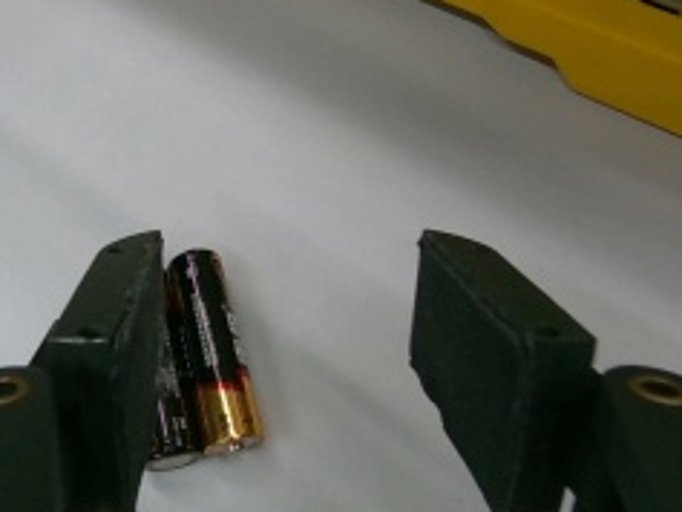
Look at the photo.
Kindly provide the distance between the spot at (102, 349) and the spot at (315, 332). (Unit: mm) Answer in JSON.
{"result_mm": 93}

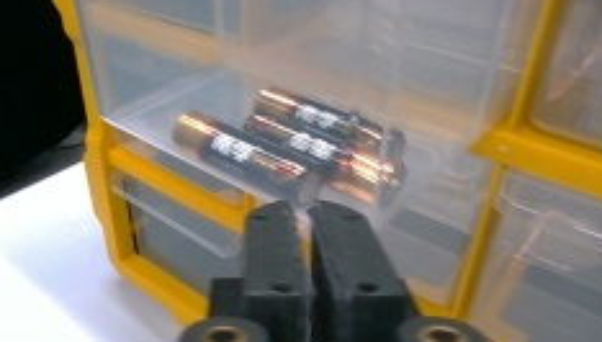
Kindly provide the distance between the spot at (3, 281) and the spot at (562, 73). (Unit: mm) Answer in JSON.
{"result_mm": 410}

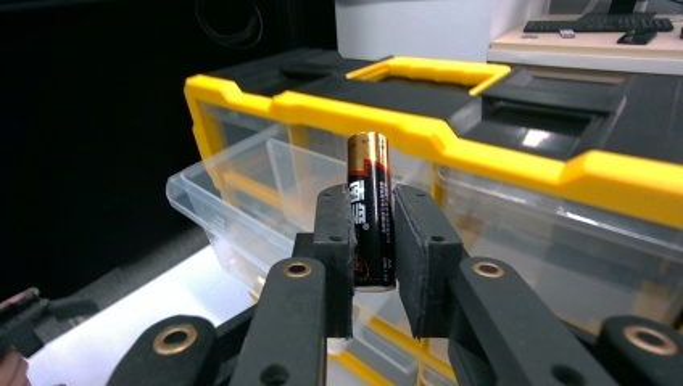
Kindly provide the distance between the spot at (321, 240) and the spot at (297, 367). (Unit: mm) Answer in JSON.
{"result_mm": 32}

